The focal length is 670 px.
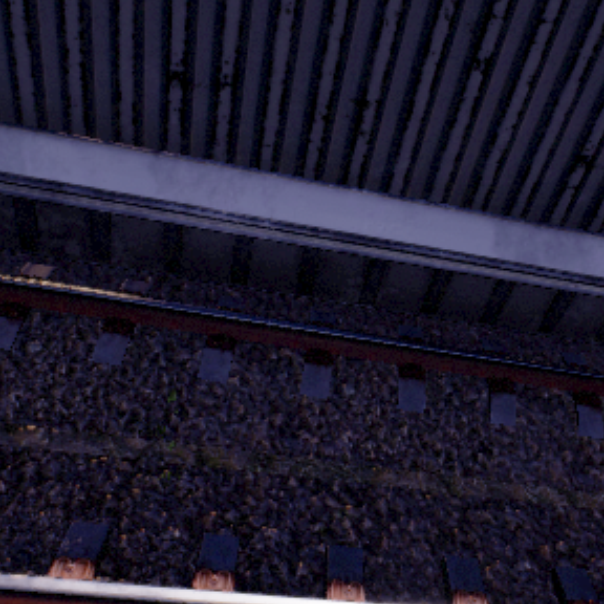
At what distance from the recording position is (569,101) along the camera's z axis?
372 cm

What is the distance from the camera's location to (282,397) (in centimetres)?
526

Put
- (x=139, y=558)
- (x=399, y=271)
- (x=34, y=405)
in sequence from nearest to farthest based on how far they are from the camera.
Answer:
1. (x=139, y=558)
2. (x=399, y=271)
3. (x=34, y=405)

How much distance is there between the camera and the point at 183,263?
4.77 metres

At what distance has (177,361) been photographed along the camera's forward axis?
17.5 ft

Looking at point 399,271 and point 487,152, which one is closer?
point 487,152

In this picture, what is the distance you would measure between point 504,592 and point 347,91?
332 centimetres

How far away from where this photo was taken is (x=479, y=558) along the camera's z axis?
4543 mm

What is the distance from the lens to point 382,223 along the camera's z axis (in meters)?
4.30

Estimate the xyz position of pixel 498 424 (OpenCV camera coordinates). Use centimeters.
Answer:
(160, 97, 534)

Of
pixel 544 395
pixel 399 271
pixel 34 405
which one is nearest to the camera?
pixel 399 271

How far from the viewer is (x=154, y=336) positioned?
545cm

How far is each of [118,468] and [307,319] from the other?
186 centimetres

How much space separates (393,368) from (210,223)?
2065 mm

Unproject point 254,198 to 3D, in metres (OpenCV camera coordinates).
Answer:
(-0.27, -0.67, 4.27)

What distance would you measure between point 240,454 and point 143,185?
2013 mm

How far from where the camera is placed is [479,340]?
590 centimetres

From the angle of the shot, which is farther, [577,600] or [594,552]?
[594,552]

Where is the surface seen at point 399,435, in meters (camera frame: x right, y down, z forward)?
(0.78, 1.00, 5.18)

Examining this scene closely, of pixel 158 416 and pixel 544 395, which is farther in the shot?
pixel 544 395

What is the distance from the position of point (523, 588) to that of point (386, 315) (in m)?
2.45

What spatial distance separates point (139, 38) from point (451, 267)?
92.7 inches

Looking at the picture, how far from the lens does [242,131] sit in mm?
4124
